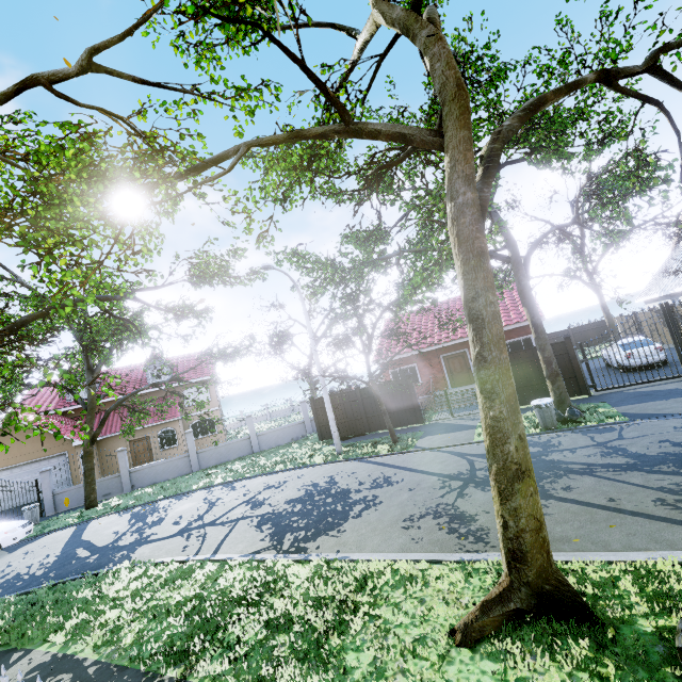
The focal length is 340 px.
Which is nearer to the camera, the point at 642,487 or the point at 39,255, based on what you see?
the point at 642,487

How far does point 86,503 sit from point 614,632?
827 inches

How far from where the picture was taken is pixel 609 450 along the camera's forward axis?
8.43 m

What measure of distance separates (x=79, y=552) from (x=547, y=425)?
51.9ft

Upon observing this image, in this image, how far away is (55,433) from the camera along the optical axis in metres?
6.07

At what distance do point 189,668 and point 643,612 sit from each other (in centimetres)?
550

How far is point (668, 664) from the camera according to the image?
3.06m

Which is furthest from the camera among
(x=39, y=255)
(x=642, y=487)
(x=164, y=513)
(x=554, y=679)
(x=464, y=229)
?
(x=164, y=513)

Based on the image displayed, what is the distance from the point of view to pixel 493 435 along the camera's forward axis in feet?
13.9

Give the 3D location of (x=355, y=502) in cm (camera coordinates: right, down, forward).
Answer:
(39, 439, 927)

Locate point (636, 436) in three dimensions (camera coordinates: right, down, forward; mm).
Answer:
(7690, 2480, 8867)

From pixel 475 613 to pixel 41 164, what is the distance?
1400 cm

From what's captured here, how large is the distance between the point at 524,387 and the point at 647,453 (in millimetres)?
7427

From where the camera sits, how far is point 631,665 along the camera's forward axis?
314 cm

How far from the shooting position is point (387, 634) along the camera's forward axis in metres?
4.30

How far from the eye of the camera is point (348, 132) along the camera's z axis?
615 centimetres

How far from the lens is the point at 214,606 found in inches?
230

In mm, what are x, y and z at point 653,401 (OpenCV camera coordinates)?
(10311, 1985, 11242)

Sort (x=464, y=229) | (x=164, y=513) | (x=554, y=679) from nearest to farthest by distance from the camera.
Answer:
1. (x=554, y=679)
2. (x=464, y=229)
3. (x=164, y=513)

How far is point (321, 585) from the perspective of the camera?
5.70 m

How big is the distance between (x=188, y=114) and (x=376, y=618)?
1182 centimetres

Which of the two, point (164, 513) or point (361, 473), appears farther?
point (164, 513)

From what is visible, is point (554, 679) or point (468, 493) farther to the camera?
point (468, 493)
